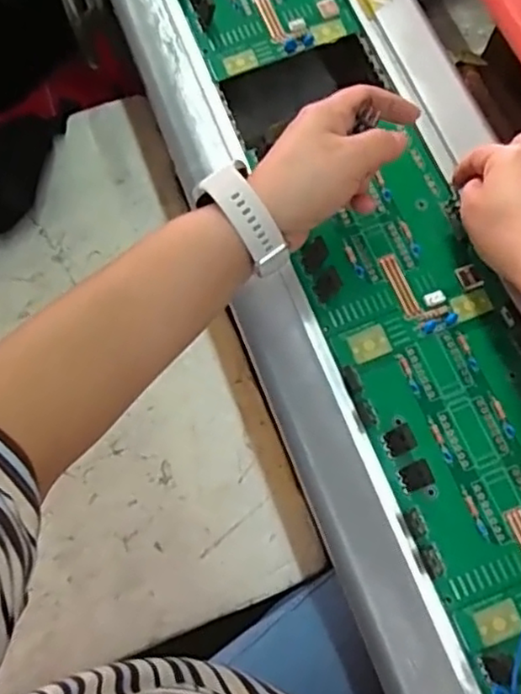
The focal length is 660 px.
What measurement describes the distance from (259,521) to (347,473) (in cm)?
24.1

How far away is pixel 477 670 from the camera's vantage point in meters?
0.380

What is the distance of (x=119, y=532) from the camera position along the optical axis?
627mm

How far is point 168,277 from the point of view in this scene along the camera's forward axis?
35.8cm

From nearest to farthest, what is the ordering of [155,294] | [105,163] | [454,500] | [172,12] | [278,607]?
[155,294] → [454,500] → [172,12] → [278,607] → [105,163]

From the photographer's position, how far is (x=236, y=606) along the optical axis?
0.606m

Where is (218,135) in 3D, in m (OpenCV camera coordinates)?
(-0.031, -0.156, 0.474)

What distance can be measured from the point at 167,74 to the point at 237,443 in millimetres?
343

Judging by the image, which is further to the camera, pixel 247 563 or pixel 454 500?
pixel 247 563

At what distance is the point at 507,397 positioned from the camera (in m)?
0.420

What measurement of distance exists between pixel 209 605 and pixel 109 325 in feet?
1.152

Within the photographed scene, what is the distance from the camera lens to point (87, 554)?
62.4cm

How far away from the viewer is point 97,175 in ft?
2.366

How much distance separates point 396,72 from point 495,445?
0.280m

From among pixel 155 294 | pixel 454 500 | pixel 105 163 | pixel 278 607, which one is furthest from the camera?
pixel 105 163

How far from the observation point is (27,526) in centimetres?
35.0

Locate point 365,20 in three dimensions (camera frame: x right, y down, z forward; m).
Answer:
(0.081, -0.253, 0.495)

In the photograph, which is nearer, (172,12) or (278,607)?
(172,12)

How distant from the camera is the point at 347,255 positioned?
45.0 cm

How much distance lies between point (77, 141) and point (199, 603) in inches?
20.11

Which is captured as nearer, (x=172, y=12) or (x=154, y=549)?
(x=172, y=12)

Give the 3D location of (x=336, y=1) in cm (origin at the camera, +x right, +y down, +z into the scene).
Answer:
(6.0, -27.4, 50.6)

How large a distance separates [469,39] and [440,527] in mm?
459
